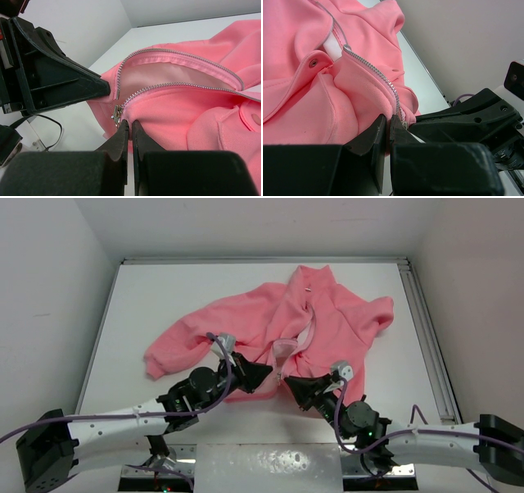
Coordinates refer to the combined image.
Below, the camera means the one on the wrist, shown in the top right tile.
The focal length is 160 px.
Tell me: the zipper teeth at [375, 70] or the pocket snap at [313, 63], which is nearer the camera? zipper teeth
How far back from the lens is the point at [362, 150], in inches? 2.8
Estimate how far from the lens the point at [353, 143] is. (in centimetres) 8.2
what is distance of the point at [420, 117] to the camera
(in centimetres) 19.9
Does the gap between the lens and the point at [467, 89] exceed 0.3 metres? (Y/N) Y
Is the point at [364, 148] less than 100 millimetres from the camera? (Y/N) Y
